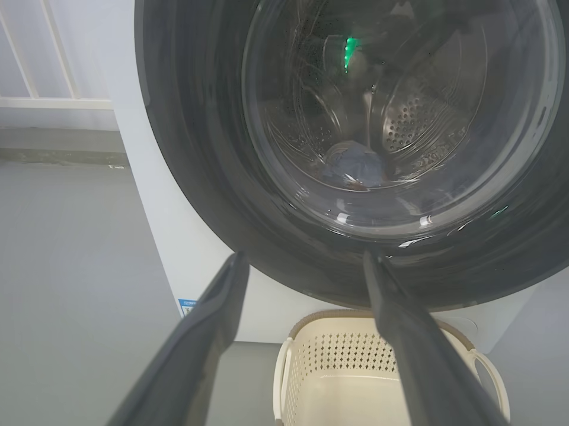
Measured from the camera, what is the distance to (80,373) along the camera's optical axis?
1.687 ft

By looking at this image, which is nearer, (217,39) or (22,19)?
(217,39)

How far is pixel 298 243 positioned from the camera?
37.0 cm

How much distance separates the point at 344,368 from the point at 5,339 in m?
0.637

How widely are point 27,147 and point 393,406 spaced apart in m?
1.481

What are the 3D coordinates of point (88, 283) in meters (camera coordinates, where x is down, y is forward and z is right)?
(0.160, 0.689, -0.442)

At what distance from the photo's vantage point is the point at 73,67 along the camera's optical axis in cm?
111.7

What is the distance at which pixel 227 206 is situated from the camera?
347mm

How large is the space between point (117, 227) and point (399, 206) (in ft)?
2.594

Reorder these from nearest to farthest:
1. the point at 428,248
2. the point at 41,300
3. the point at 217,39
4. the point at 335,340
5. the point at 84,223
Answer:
the point at 217,39 < the point at 428,248 < the point at 335,340 < the point at 41,300 < the point at 84,223

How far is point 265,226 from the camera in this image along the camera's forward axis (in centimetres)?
36.1

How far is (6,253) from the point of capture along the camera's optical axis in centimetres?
78.0

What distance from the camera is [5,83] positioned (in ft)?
3.854

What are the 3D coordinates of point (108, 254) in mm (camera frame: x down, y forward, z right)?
(104, 768, -443)

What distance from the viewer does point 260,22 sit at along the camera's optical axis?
26.7 cm

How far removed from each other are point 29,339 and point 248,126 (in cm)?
60.7

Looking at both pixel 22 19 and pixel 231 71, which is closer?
pixel 231 71

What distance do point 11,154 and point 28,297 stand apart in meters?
0.862

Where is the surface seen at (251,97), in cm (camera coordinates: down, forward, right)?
(-12.3, 30.7, -3.5)

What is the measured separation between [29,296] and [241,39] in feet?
2.390

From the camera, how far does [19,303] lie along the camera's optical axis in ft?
2.107

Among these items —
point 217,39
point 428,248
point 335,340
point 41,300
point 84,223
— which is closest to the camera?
point 217,39

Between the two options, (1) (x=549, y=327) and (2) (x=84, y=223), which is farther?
(2) (x=84, y=223)
